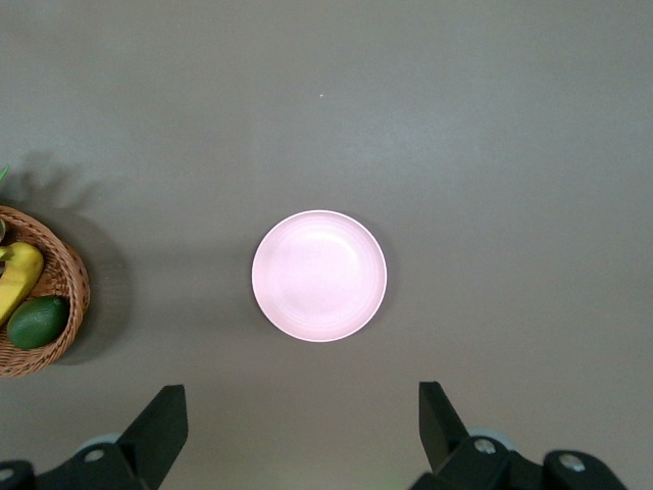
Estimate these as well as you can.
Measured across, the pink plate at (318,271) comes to twenty centimetres.
